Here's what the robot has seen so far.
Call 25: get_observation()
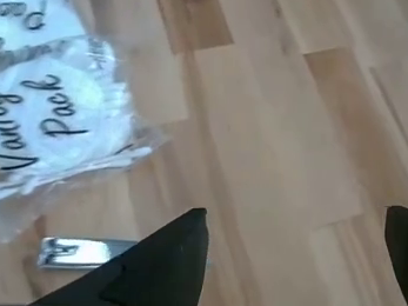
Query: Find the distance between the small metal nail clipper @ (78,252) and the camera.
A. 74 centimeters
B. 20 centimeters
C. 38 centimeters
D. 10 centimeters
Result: B
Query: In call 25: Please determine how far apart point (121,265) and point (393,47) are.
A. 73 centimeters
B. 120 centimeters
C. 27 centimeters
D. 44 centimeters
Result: C
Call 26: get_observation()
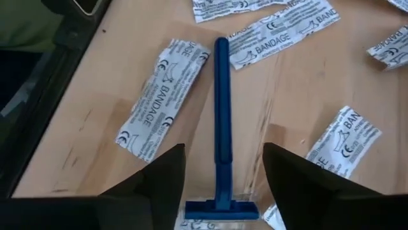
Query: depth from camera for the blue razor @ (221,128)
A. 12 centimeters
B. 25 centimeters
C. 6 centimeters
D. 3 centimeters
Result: A
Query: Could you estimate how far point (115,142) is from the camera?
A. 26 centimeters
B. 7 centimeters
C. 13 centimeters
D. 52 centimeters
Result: C
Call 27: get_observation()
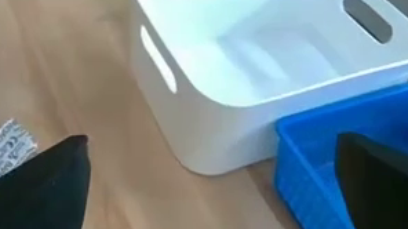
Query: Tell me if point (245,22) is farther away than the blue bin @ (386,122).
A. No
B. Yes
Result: B
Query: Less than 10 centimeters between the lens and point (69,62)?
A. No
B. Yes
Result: A
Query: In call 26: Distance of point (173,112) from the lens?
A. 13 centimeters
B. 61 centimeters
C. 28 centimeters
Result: A
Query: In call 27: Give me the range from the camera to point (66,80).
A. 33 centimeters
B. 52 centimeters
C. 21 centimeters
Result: A
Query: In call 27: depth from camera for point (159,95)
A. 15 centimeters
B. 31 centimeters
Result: B
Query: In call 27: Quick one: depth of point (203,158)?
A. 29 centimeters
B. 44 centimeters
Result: A
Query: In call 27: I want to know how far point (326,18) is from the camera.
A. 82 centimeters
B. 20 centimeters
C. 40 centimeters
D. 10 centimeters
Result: C
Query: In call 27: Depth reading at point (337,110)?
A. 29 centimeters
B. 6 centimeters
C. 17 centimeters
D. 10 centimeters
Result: A
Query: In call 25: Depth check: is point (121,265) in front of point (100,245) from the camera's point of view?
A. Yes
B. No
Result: A
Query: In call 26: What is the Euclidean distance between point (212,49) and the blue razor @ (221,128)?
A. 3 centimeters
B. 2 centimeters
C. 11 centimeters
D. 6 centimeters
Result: D
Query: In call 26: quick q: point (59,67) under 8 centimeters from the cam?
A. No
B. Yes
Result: A
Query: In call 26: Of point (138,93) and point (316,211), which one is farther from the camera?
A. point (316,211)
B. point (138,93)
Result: B
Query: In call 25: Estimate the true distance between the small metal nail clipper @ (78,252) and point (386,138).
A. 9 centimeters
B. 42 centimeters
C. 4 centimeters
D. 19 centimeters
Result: D
